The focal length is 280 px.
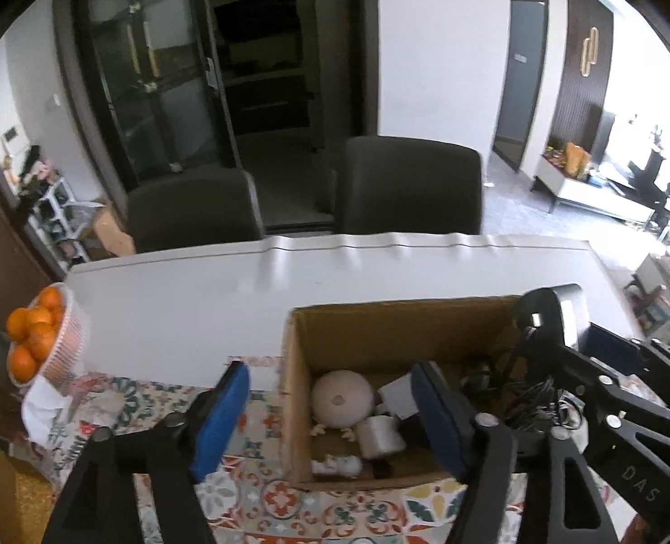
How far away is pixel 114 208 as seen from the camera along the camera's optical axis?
1.302 metres

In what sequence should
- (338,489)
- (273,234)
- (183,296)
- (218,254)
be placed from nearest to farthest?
(338,489)
(183,296)
(218,254)
(273,234)

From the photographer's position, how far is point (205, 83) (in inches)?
39.03

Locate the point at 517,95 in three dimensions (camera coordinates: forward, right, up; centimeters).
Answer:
(227.4, 215.6, 216.0)

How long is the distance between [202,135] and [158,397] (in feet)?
4.469

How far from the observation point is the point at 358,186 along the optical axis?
0.645 m

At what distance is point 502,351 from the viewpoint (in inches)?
10.65

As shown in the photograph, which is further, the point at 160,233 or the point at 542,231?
the point at 542,231

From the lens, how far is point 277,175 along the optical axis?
2188mm

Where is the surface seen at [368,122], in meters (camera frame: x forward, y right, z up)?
(1.115, 0.151, 0.674)

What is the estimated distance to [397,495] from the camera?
23.5 centimetres

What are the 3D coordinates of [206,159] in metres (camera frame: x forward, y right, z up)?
(1.337, -0.703, 0.640)

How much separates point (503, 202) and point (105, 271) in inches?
97.52

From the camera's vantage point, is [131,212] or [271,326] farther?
[131,212]

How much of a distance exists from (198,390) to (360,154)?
58.1 cm

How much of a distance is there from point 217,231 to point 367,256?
32.4cm

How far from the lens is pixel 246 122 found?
2.734m

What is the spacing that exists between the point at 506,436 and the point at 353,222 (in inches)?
25.66

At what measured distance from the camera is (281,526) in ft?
0.691

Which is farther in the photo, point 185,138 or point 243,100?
point 243,100

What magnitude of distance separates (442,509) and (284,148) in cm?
289.9

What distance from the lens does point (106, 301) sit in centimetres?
44.6

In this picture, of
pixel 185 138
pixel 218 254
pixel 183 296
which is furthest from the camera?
pixel 185 138
